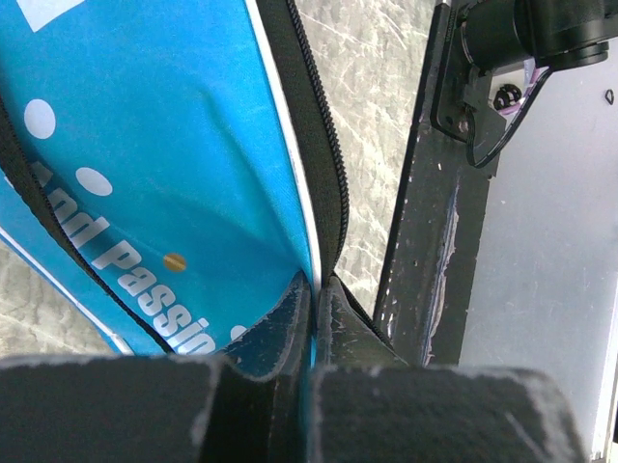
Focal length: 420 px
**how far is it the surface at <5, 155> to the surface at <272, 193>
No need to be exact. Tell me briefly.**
About 14 cm.

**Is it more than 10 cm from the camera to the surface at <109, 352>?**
yep

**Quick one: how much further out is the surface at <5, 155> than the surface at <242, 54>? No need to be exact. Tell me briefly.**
7 cm.

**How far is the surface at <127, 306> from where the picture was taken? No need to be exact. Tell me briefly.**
The depth is 20 cm.

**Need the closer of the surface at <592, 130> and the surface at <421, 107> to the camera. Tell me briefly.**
The closer one is the surface at <421, 107>.

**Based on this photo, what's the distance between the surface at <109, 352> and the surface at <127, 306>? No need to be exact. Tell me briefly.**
I'd say 7 cm.

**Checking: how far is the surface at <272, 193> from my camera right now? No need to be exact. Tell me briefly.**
Somewhere near 13 cm.

